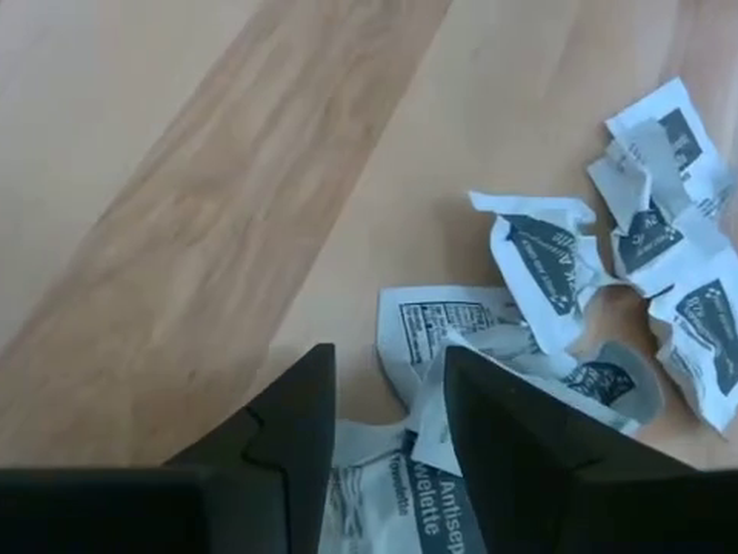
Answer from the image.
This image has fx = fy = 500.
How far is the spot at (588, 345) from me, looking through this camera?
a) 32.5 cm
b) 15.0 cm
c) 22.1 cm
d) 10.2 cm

b

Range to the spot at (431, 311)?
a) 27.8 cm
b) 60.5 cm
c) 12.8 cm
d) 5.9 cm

c

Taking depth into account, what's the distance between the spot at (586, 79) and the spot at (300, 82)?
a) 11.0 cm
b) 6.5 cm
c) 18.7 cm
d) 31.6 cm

a

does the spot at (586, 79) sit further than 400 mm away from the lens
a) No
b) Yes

a

